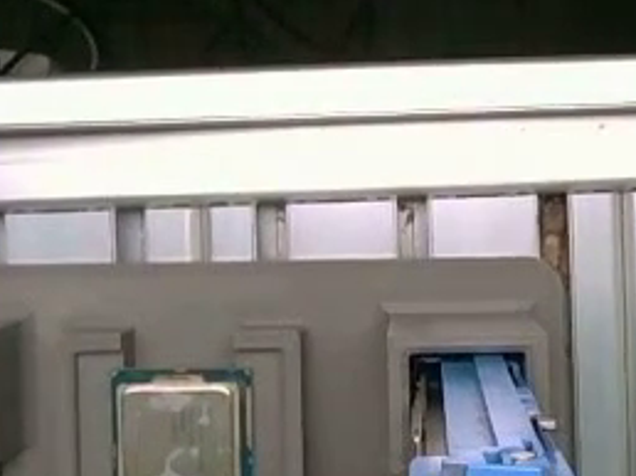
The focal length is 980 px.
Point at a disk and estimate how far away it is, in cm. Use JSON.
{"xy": [484, 410], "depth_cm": 19.0}
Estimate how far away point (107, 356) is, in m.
0.26
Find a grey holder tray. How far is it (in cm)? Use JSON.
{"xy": [316, 297], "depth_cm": 26.8}
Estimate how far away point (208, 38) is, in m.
1.10
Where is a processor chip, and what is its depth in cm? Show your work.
Pixel: (183, 442)
Edges: (114, 441), (252, 438)
Span in pixels = sqrt((252 - 114)^2 + (441 - 438)^2) = 138 px
True span: about 3.6 cm
Distance from the camera = focal length * true span / span in pixels = 980 * 3.6 / 138 = 25.6 cm
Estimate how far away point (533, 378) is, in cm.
24.5
